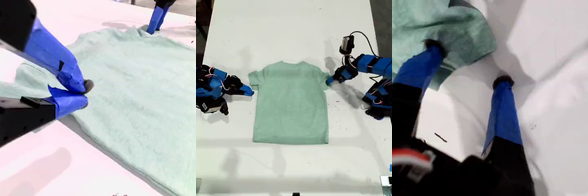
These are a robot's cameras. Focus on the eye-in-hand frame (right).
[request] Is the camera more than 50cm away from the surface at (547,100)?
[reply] No.
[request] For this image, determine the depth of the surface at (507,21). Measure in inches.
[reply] 6.6
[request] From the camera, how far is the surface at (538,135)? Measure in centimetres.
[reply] 21.7
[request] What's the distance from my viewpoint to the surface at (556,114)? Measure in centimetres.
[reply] 20.0
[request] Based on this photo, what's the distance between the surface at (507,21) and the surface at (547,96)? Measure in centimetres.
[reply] 7.8
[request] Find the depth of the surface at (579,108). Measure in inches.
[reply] 7.5
